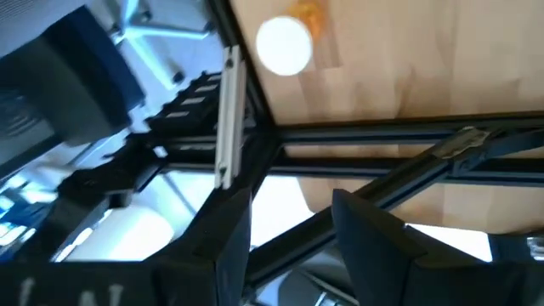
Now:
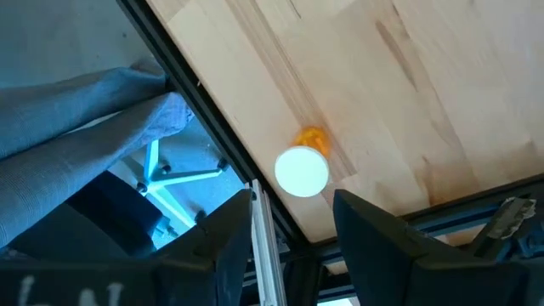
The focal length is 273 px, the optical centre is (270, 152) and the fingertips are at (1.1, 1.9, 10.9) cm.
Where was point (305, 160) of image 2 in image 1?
[291, 34]
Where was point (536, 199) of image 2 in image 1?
[489, 133]
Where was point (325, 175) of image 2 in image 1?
[307, 57]
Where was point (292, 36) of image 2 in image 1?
out of view
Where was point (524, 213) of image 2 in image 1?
[472, 142]
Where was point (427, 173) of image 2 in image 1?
[408, 84]
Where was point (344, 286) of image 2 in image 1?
[297, 167]
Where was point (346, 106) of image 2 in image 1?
out of view
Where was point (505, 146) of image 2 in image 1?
[492, 79]
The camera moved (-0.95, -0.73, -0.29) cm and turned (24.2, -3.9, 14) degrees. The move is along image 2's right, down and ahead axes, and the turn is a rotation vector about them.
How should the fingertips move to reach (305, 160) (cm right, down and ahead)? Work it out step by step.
Match in image 1: (291, 34)
Lens distortion: small
Corrected for the turn = (291, 34) rotated by (-24.2, 3.9, -14) degrees = (294, 151)
Shift in x = 294 − 305 = -11 px
Pixels from centre = 294 − 270 = 24 px
Depth = (focal length × move right − pixels from centre × move ahead) ÷ shift = (273 × (-0.95) − 24 × (-0.29)) ÷ (-11) = (-259.35 − (-6.96)) ÷ (-11) = -252.39 ÷ (-11) = 22.9 cm
Right of the camera = (x − centre x) × depth ÷ focal length = (305 − 270) × 22.9 ÷ 273 = 2.9 cm
Down from the camera = (y − centre y) × depth ÷ focal length = (160 − 152) × 22.9 ÷ 273 = 0.7 cm
Offset = (right, down, depth) − fingertips = (2.9, 0.7, 22.9) − (1.1, 1.9, 10.9) = (1.8, -1.2, 12.0) cm
Between the fingers? no
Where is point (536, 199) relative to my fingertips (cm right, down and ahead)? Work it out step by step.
Match in image 1: (489, 133)
Lens distortion: small
Corrected for the turn = (489, 133) rotated by (-24.2, 3.9, -14) degrees = (528, 192)
Shift in x = 528 − 536 = -8 px, too small to triangulate
Depth ≈ 21.3 cm
Right of the camera ≈ 21.1 cm
Down from the camera ≈ 3.7 cm
Offset = (right, down, depth) − fingertips = (21.1, 3.7, 21.3) − (1.1, 1.9, 10.9) = (20.0, 1.8, 10.4) cm
Between the fingers? no
